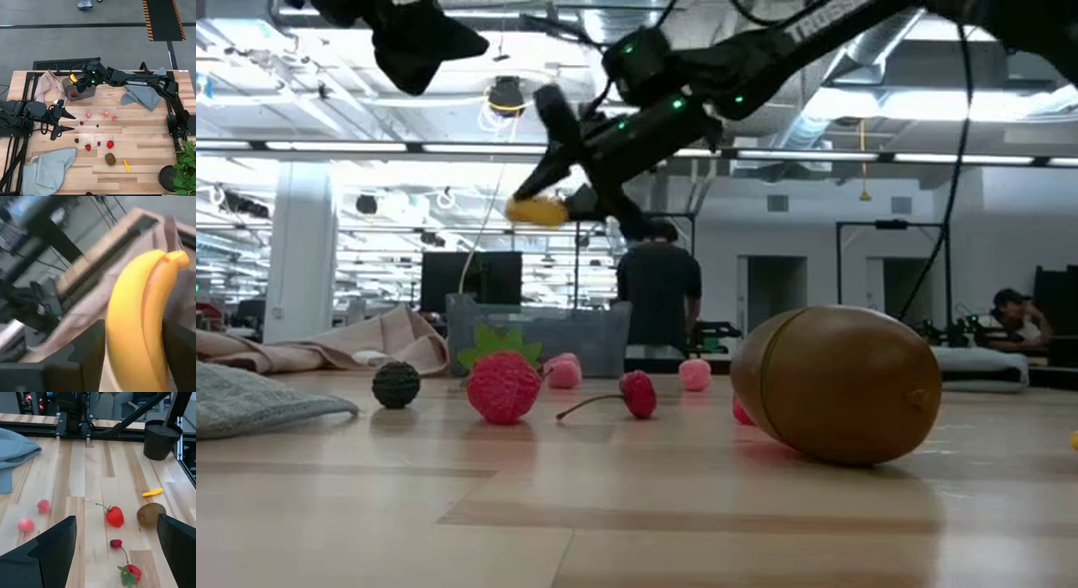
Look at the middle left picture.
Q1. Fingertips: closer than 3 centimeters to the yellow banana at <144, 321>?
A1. yes

